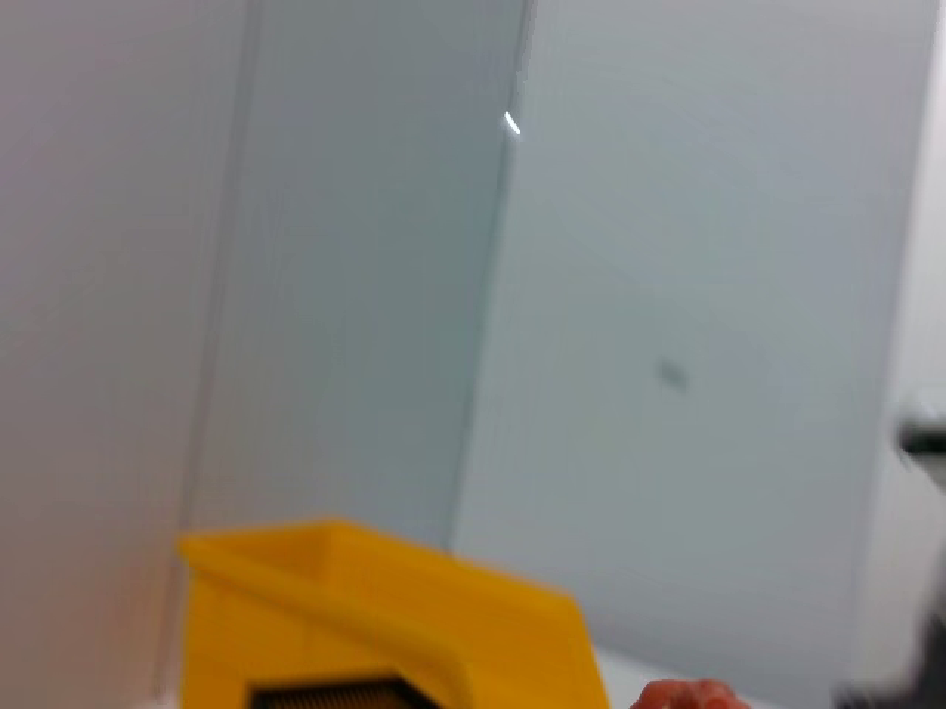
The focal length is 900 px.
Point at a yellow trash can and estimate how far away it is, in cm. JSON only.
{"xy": [330, 613], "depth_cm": 44.1}
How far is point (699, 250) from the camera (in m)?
0.898
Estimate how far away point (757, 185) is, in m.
0.889
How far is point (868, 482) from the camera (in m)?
0.867
